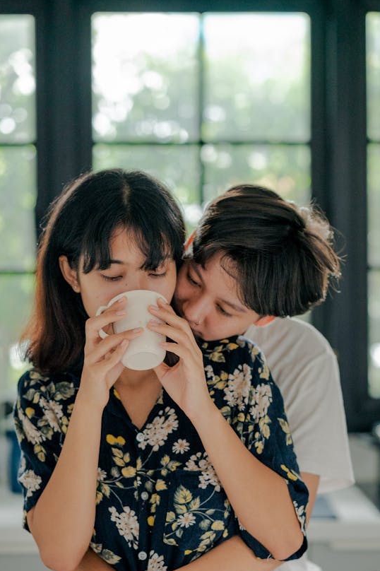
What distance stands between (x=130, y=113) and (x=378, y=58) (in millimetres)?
857

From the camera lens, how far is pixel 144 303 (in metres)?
1.25

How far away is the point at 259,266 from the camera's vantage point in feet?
4.67

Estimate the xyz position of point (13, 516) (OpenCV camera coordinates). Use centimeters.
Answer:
(-50, 65, 251)

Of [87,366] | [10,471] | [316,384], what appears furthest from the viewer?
[10,471]

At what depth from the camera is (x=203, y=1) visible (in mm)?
3095

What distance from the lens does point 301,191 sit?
3.15 m

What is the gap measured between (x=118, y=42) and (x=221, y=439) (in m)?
2.15

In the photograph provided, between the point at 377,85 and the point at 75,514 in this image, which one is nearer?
the point at 75,514

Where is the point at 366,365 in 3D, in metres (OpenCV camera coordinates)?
(0.60, 0.27, 3.07)

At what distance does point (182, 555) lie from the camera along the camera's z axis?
4.37 feet

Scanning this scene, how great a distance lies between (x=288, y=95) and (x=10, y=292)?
1173 mm

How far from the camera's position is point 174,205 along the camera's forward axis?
1.43 metres

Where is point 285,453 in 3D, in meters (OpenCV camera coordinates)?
(0.14, 0.25, 1.34)

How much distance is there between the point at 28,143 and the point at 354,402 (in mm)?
1414

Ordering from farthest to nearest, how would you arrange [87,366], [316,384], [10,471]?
[10,471] → [316,384] → [87,366]

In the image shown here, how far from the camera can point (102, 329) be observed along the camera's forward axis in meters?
1.28

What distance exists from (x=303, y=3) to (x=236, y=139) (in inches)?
20.0

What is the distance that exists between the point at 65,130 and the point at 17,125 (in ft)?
0.59

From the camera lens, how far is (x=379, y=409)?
307 cm

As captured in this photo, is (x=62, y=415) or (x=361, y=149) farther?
(x=361, y=149)

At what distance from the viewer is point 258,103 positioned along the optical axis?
3147 millimetres

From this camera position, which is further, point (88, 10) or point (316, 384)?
point (88, 10)
